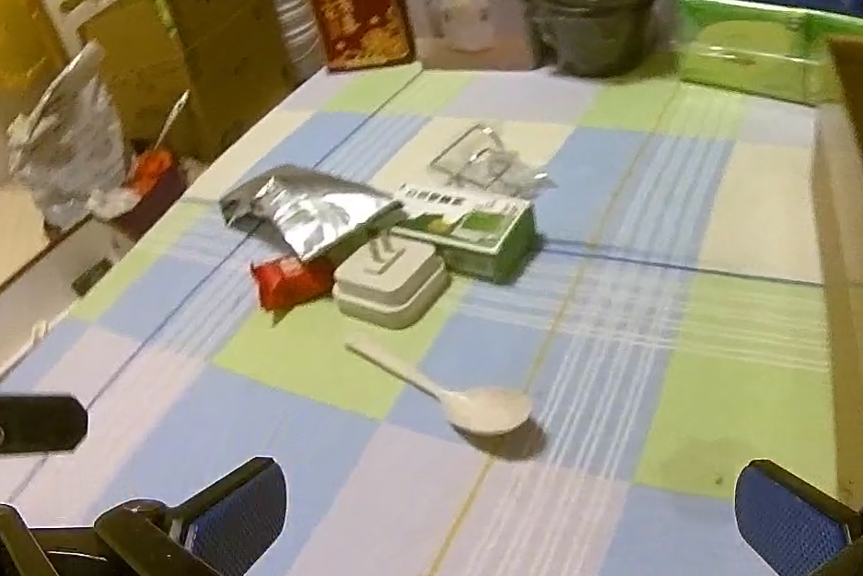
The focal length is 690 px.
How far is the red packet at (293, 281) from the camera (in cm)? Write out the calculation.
True size ≈ 5.7 cm
Opposite edges: (257, 291), (333, 271)
Size in the image = √((333 − 257)² + (291 − 271)²) = 79 px
Depth = focal length × true size / size in the image = 690 × 5.7 / 79 = 49.8 cm
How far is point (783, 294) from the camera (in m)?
0.427
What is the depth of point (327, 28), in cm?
74.0
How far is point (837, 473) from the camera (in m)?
0.317
